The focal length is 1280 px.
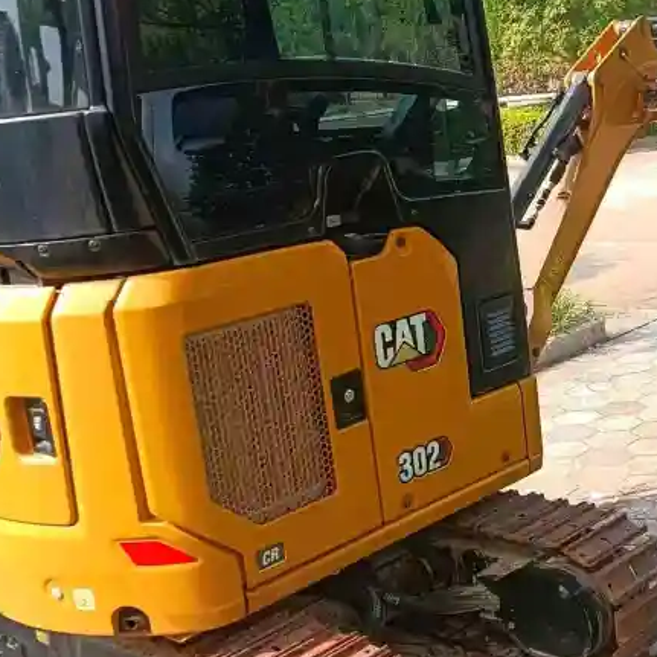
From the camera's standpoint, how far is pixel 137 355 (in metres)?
3.65

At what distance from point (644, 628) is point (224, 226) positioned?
217 cm

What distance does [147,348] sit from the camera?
3649 mm

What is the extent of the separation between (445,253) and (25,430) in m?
1.54

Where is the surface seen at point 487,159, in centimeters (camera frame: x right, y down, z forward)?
(58, -61, 464)

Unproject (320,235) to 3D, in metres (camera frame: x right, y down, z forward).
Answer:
(-0.02, -0.30, 4.09)

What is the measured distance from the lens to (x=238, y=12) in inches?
150

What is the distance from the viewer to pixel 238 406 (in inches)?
153

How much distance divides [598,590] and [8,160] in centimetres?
246

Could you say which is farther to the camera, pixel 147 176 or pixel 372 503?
pixel 372 503

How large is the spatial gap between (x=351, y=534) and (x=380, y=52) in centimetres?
158

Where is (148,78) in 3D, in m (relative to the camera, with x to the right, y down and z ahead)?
(-0.50, -0.69, 3.59)

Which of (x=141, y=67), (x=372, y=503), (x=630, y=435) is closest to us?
(x=141, y=67)

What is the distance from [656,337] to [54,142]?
6.82 m

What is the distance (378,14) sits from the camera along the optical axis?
13.9ft

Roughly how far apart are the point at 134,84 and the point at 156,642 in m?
1.85

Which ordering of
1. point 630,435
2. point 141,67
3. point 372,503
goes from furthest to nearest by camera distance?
1. point 630,435
2. point 372,503
3. point 141,67

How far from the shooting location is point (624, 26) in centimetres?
602

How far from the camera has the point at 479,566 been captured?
4.90 meters

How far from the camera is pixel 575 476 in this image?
692 cm

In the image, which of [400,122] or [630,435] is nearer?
[400,122]

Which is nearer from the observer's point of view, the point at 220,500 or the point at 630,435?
the point at 220,500

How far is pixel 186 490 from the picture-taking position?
3.76 metres
